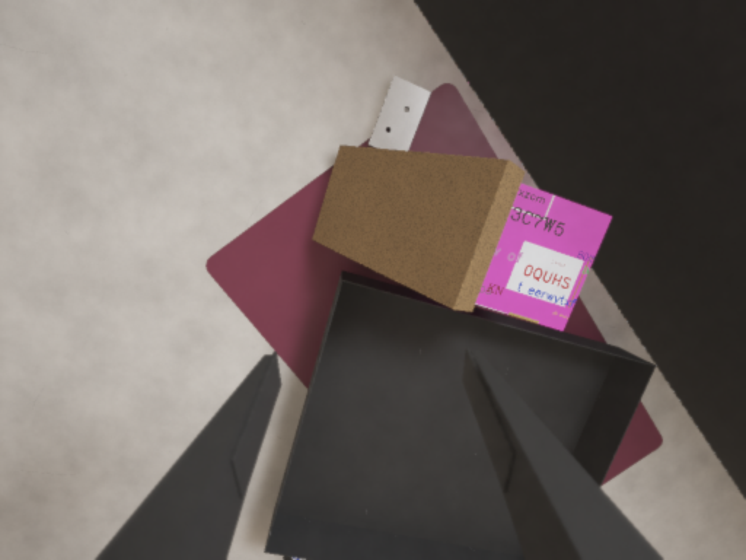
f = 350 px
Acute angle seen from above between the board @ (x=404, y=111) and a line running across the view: 68°
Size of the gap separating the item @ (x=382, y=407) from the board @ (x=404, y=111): 13.7 cm
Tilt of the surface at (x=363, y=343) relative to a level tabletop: 0°
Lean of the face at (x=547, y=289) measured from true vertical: 90°
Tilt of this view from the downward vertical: 12°
